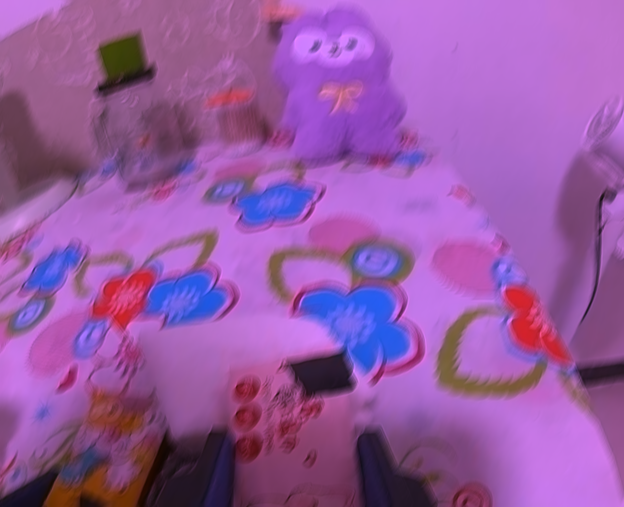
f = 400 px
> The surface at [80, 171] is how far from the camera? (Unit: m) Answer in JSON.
{"result_m": 0.578}
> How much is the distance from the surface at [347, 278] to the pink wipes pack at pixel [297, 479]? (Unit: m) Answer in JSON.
{"result_m": 0.170}
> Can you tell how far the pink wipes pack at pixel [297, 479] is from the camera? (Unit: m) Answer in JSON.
{"result_m": 0.100}
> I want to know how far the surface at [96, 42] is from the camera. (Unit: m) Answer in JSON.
{"result_m": 0.468}
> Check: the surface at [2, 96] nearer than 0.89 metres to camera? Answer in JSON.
{"result": true}
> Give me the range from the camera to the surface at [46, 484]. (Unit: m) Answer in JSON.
{"result_m": 0.122}
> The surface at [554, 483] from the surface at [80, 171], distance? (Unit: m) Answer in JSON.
{"result_m": 0.707}
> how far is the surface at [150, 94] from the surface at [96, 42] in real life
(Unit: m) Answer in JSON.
{"result_m": 0.197}
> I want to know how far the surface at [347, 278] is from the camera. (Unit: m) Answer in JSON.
{"result_m": 0.261}
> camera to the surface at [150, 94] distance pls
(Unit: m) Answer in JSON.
{"result_m": 0.407}
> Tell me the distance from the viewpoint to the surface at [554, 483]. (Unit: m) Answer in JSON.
{"result_m": 0.130}
